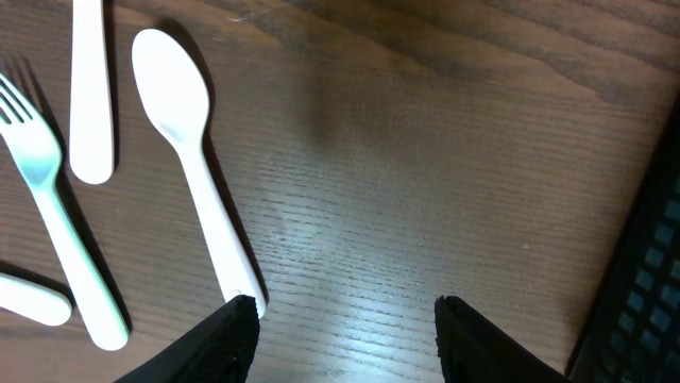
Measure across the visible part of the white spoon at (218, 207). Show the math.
Physical size ≈ 16.0 cm
Edge pixels: (147, 29), (262, 315)
Apparent size = √((262 - 147)² + (315 - 29)²) = 308 px
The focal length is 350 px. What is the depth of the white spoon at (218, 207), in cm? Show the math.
Distance = focal length × physical size / apparent size = 350 × 16.0 / 308 = 18.2 cm
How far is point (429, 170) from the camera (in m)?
0.183
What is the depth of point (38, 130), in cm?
17.7
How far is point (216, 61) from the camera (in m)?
0.172
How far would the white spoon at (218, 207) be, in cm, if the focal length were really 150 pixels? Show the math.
Distance = focal length × physical size / apparent size = 150 × 16.0 / 308 = 7.8 cm
